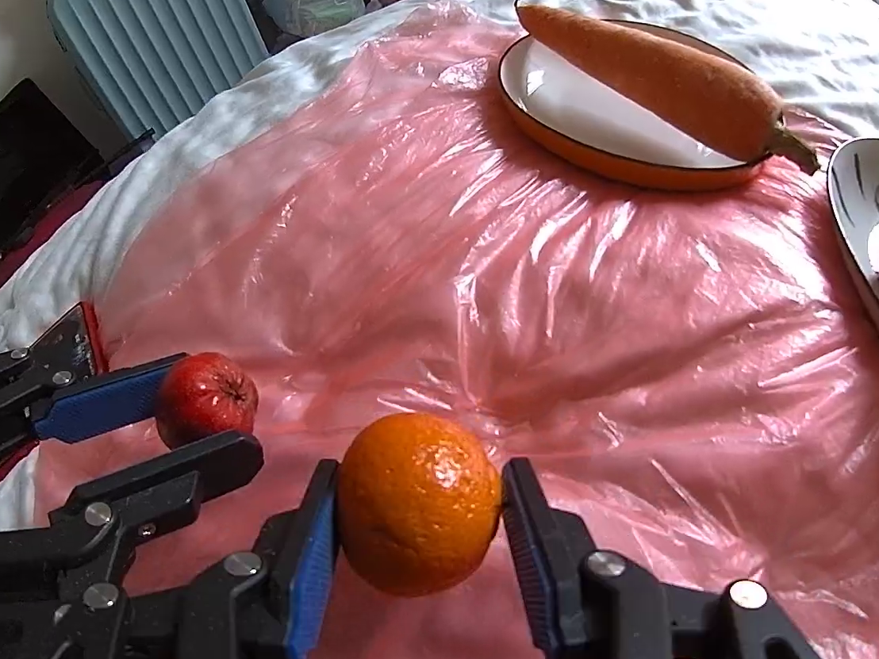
- Given that the carrot won't move, must the orange seen at [417, 494] go left or right to reach it? Format: JSON
- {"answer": "right"}
- For reaching the blue suitcase seen at [152, 18], does the red fruit seen at [205, 394] go up or down in the picture? Format: JSON
- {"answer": "up"}
- Could you check if the red fruit seen at [205, 394] is to the left or right of the orange seen at [417, 494] in this image? Format: JSON
- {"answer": "left"}
- Determine whether the blue suitcase seen at [152, 18] must move left or right to become horizontally centred in the image. Format: JSON
- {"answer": "right"}
- With fingers that open to 1.7 cm, is the orange seen at [417, 494] too wide for the gripper to close around it? Format: JSON
- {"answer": true}
- would the orange seen at [417, 494] travel farther from the camera or closer to it on its way to the blue suitcase seen at [152, 18]? Format: JSON
- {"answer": "farther"}
- Which is it for the blue suitcase seen at [152, 18] to reach the red fruit seen at [205, 394]: farther from the camera, or closer to it? Format: JSON
- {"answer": "closer"}
